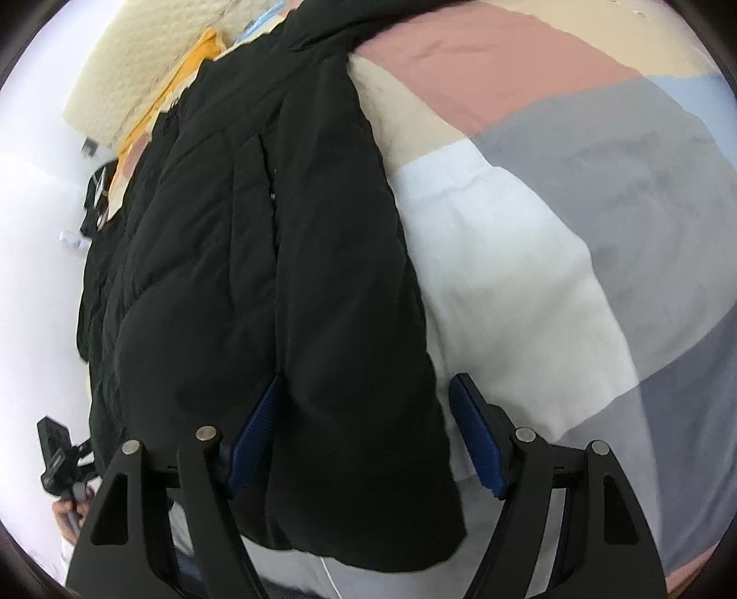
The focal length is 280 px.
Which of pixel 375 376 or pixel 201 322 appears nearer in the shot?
pixel 375 376

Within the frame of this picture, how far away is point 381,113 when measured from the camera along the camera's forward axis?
179mm

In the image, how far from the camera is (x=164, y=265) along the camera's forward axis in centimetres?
17.4

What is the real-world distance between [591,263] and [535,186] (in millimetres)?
49

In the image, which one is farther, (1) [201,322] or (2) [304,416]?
(1) [201,322]

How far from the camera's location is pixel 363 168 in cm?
13.1

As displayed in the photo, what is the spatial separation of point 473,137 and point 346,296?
126 millimetres

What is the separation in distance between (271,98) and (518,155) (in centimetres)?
21.1

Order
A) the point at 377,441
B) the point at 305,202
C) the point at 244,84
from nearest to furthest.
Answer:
the point at 377,441 → the point at 305,202 → the point at 244,84

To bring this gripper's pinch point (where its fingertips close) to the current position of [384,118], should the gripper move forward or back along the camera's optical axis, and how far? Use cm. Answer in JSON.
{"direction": "forward", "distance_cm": 4.7}

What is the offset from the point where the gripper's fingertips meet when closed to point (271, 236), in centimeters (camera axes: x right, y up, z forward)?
(-5.2, 7.4, 1.7)

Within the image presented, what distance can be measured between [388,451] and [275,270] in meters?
0.10

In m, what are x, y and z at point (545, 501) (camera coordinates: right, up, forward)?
(0.043, -0.047, 0.045)

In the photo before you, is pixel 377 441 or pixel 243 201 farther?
pixel 243 201

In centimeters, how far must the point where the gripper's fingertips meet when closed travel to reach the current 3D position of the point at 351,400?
3.3

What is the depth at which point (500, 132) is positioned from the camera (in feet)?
0.43

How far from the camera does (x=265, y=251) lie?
0.14m

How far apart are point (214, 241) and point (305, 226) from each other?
8.0 cm

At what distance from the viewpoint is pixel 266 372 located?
0.404 ft

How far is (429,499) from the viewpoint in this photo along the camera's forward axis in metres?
0.09

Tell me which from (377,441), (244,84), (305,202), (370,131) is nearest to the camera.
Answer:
(377,441)

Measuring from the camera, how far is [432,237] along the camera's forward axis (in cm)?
13.9

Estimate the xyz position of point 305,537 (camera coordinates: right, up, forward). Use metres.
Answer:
(-0.024, -0.093, 0.083)

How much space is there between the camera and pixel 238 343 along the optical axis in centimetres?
13.2

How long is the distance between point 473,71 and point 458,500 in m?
0.27

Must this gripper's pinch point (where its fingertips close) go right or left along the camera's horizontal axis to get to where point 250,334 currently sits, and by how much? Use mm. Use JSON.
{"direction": "left", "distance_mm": 58}

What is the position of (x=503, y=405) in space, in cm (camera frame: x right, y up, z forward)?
(5.9, -4.3, 10.6)
